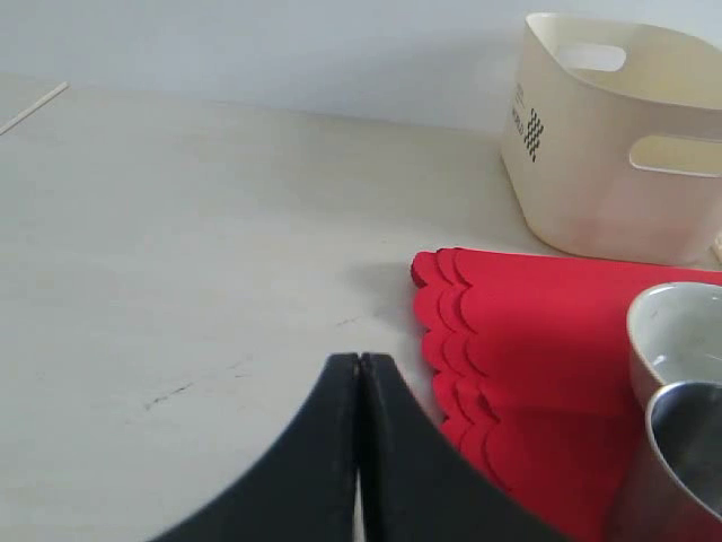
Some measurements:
> Which is nearer in depth, the spot at (x=236, y=232) or the spot at (x=158, y=342)?
spot at (x=158, y=342)
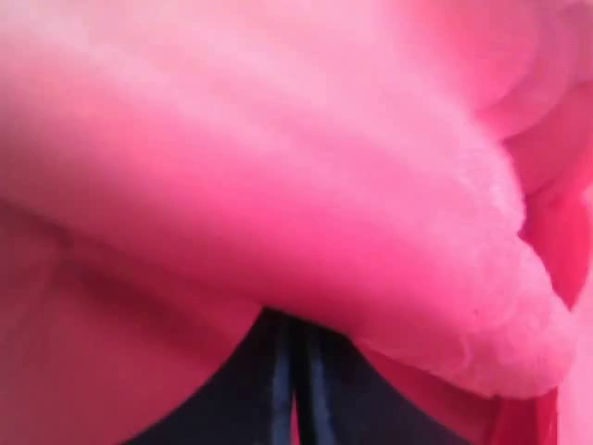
> Which is nearer in depth, the spot at (x=354, y=422) or the spot at (x=228, y=331)?
spot at (x=354, y=422)
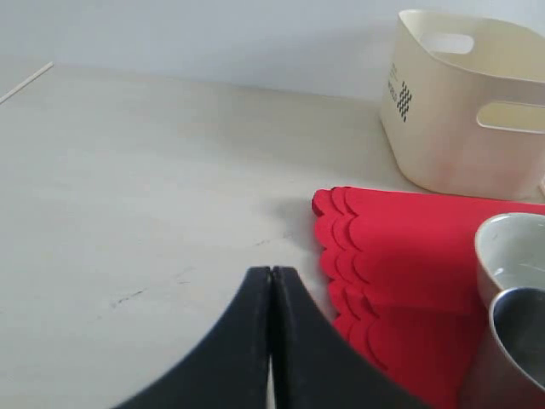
> Which is nearer in depth, the spot at (x=375, y=107) or the spot at (x=85, y=174)?
spot at (x=85, y=174)
